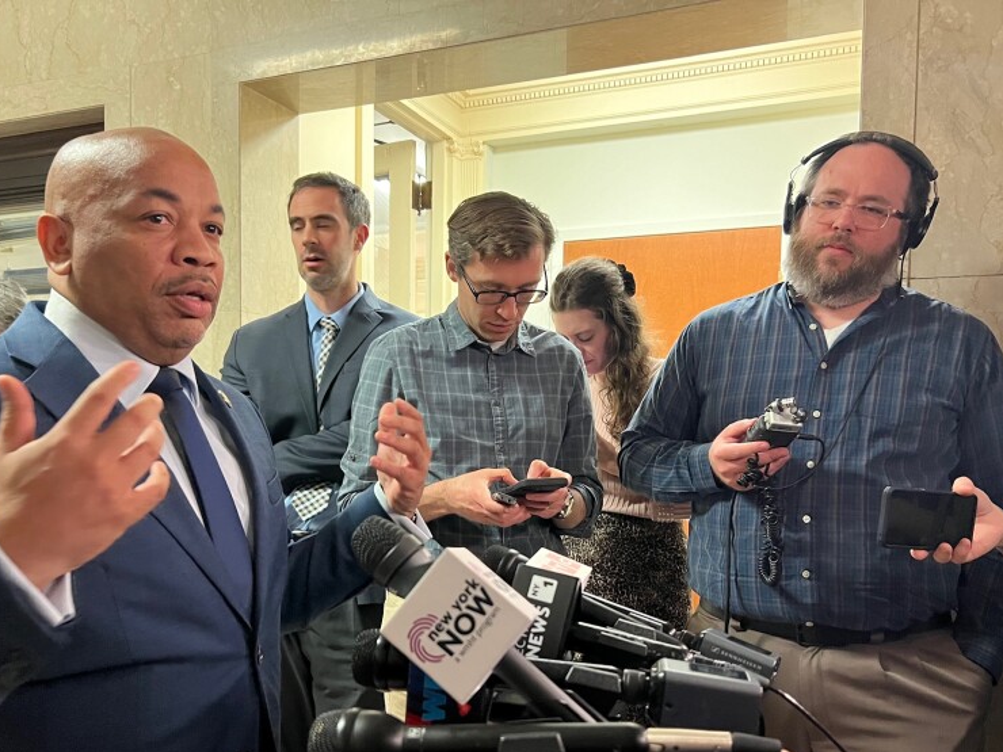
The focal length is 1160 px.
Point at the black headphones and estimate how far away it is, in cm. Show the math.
Location: (897, 148)
Edges: (792, 172), (937, 186)
Span in pixels = √((937 - 792)² + (186 - 172)²) = 146 px
Physical span ≈ 19.0 cm
Depth = focal length × physical span / span in pixels = 1160 × 19.0 / 146 = 151.0 cm
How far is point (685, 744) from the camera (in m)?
0.849
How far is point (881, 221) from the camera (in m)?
1.503
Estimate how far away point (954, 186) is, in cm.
175.3
